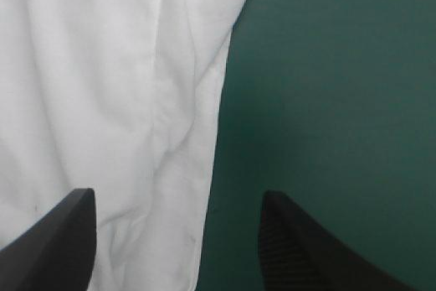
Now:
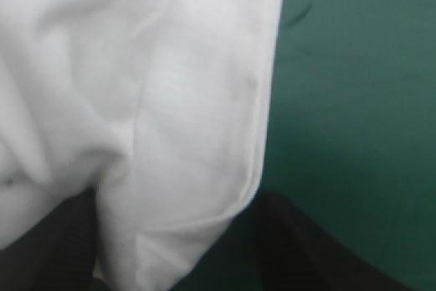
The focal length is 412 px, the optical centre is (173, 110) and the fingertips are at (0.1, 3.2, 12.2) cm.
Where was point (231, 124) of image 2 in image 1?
[183, 257]
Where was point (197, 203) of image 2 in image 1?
out of view
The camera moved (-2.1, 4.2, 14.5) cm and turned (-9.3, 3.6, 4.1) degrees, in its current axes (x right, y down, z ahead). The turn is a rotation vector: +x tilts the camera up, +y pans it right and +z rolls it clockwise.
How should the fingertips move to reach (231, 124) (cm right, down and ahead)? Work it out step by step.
Same point in image 1: (183, 257)
Lens distortion: small
Corrected for the turn = (183, 257) rotated by (9.3, -3.6, -4.1) degrees = (165, 185)
Disparity in x = 165 - 231 = -66 px
Pixels from centre = 165 - 173 = -8 px
Depth = (focal length * move right - pixels from centre * move ahead) / disparity = (412 * (-2.1) - (-8) * 14.5) / (-66) = (-865.2 - (-116)) / (-66) = -749.2 / (-66) = 11.4 cm
Right of the camera = (x - centre x) * depth / focal length = (231 - 173) * 11.4 / 412 = 1.6 cm
Down from the camera = (y - centre y) * depth / focal length = (124 - 110) * 11.4 / 412 = 0.4 cm
Offset = (right, down, depth) - fingertips = (1.6, 0.4, 11.4) - (0.1, 3.2, 12.2) = (1.5, -2.8, -0.8) cm
Between the fingers? no
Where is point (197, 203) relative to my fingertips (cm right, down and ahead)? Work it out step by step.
Same point in image 1: out of view, so can't triangulate
Depth: about 11.7 cm
Right of the camera = (x - centre x) * depth / focal length = (197 - 173) * 11.7 / 412 = 0.7 cm
Down from the camera = (y - centre y) * depth / focal length = (203 - 110) * 11.7 / 412 = 2.6 cm
Offset = (right, down, depth) - fingertips = (0.7, 2.6, 11.7) - (0.1, 3.2, 12.2) = (0.6, -0.6, -0.5) cm
Between the fingers? yes
